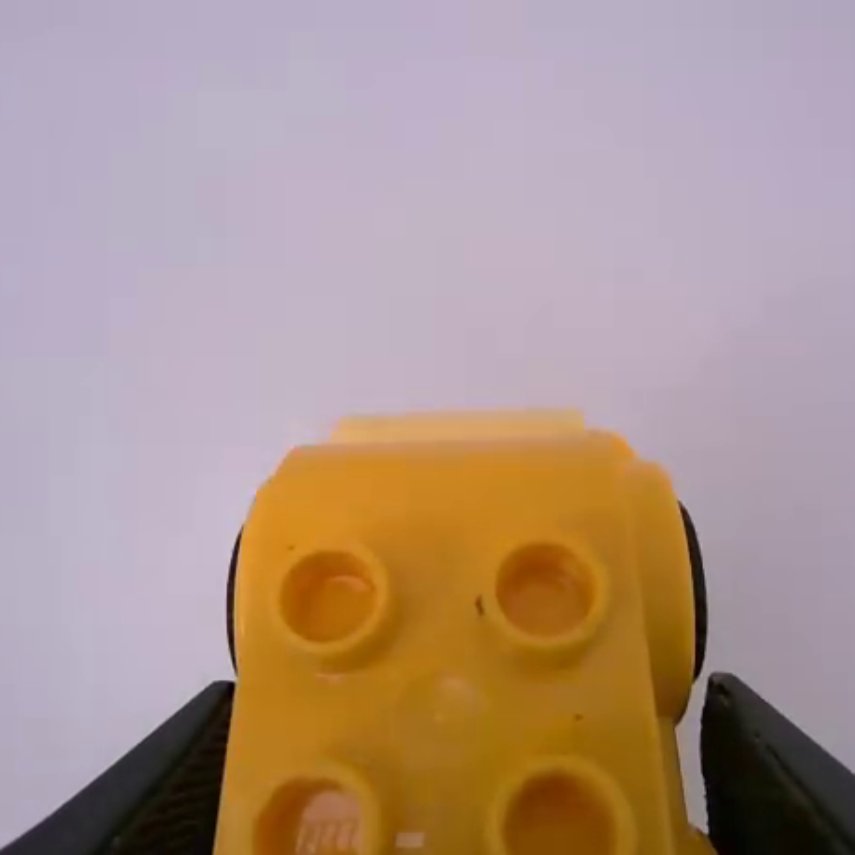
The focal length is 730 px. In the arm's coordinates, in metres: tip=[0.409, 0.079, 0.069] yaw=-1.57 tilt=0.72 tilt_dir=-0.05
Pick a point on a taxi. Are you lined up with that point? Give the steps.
Taxi: at (437, 614)
Where the gripper would land if lowered vertically: (472, 721)
Gap right in the picture ≈ -0.005 m
Gap up in the picture ≈ 0.012 m
Picture right, in the arm's axes = (cos(yaw), sin(yaw)) = (cos(-1.57), sin(-1.57)) = (0.001, -1.000)
Picture up, in the arm's axes = (-sin(yaw), cos(yaw)) = (1.000, 0.001)
Move = gap right × picture right + gap up × picture up = -0.005 × (0.001, -1.000) + 0.012 × (1.000, 0.001) = (0.012, 0.005) m
New position = tip + move = (0.409, 0.079) + (0.012, 0.005) = (0.421, 0.084) m
Length of the move = √(0.012² + 0.005²) = 0.013 m
Lined up (within 0.02 m)? 0.013 < 0.02, so yes
